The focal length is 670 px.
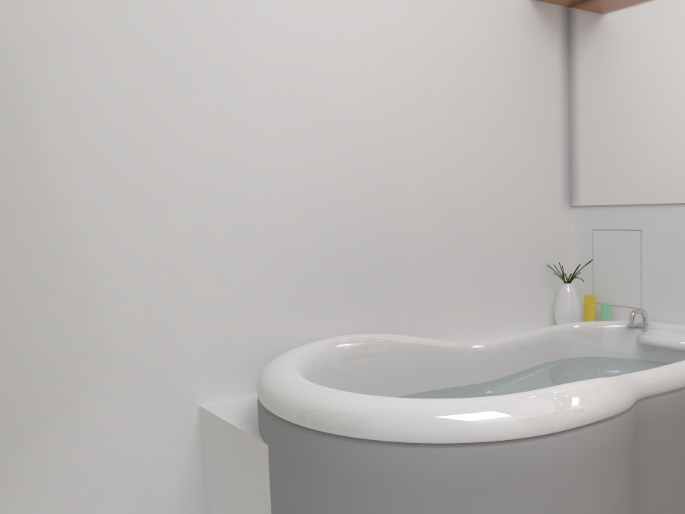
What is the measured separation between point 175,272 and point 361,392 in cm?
73

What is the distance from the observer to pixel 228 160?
6.88 ft

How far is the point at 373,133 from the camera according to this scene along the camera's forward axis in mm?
2408

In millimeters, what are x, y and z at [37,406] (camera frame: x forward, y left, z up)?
(1811, 826, -405)

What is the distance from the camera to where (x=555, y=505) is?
145 cm

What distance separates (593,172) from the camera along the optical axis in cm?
295

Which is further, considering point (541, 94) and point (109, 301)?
point (541, 94)

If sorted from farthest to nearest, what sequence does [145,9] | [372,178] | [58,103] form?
[372,178], [145,9], [58,103]

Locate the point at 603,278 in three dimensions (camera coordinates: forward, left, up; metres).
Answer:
(2.96, -1.15, -0.10)

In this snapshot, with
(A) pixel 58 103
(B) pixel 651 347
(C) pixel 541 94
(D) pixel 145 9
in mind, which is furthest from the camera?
(C) pixel 541 94

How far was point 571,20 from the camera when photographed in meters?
2.98

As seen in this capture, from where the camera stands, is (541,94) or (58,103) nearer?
(58,103)

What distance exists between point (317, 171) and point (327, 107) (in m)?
0.22

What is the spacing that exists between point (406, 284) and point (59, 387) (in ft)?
4.11

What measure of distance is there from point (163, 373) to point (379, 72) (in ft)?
4.20

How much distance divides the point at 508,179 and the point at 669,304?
2.71 ft

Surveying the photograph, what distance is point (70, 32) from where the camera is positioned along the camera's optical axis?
182 centimetres

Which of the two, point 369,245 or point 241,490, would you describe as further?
point 369,245

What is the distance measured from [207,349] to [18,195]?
70 cm

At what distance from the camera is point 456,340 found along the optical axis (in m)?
2.68

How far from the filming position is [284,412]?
160 cm

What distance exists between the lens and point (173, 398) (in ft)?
6.65

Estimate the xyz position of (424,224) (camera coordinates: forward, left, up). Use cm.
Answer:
(256, -31, 12)
